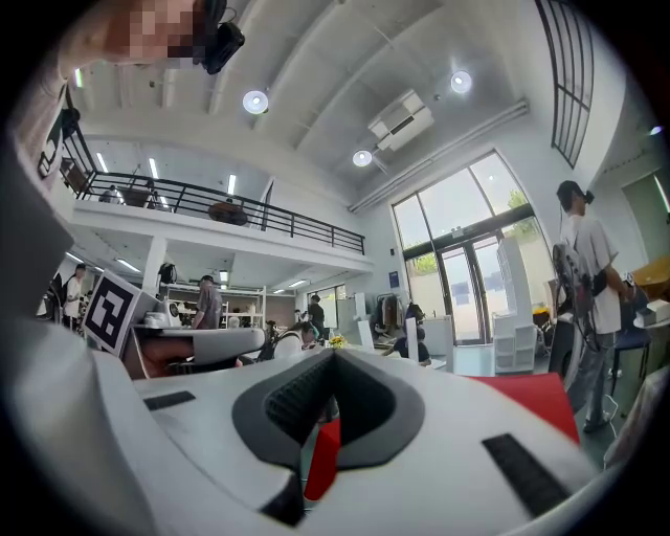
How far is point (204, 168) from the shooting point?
3362 mm

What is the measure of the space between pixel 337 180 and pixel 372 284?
3481 millimetres

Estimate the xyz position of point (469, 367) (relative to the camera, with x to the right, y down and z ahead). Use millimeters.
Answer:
(2222, 1668, 1879)

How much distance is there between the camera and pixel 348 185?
4995 mm

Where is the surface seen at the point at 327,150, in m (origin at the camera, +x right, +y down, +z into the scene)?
(-0.238, -3.372, 3.928)

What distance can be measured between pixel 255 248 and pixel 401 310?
355.3 cm

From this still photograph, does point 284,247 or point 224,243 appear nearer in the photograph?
point 224,243

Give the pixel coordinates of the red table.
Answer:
(529, 403)

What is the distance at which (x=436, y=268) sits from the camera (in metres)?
3.580

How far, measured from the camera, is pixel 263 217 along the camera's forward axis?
3490mm

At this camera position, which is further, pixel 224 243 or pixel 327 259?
pixel 327 259

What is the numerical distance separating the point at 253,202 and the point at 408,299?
14.120 feet

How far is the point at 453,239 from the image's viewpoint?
3.261 meters

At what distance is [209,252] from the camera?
276.3 centimetres

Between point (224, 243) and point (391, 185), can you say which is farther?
point (391, 185)

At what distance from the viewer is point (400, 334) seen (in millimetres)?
3566

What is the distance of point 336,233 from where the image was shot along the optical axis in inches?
172.54

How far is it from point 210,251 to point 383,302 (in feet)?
13.341
